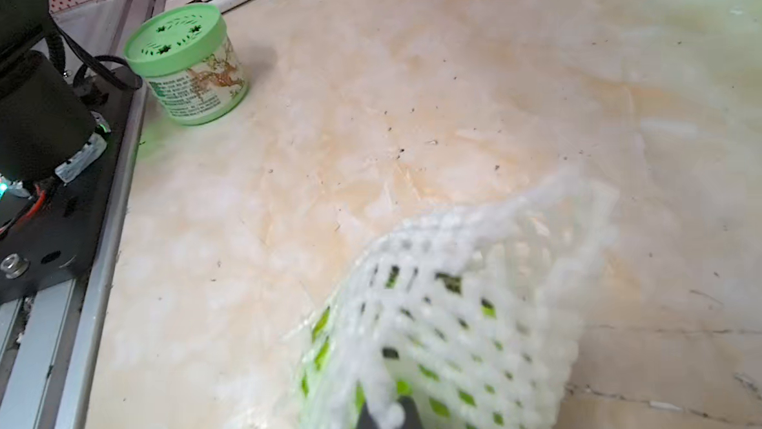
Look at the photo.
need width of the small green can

5.8 cm.

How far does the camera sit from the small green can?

26.9 cm.

